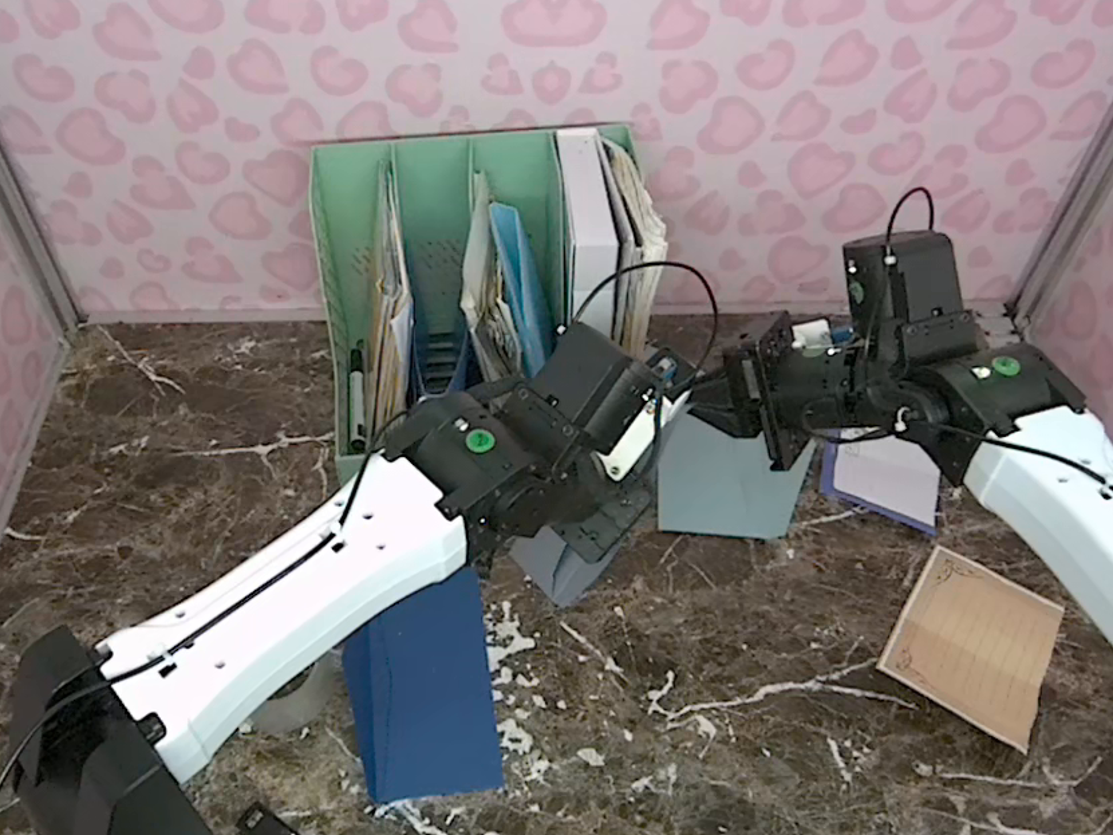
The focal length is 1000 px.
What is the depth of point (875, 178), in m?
1.135
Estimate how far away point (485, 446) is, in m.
0.534
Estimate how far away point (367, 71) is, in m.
1.030
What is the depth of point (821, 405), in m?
0.676
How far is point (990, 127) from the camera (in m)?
1.080
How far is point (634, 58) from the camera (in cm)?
102.4
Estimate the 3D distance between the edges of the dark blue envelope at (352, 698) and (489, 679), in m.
0.127
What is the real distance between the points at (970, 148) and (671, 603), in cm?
60.4
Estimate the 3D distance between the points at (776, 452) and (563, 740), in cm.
35.7
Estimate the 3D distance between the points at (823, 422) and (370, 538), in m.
0.345
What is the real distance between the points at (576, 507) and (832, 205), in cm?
69.7
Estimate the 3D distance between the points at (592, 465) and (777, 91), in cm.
59.2
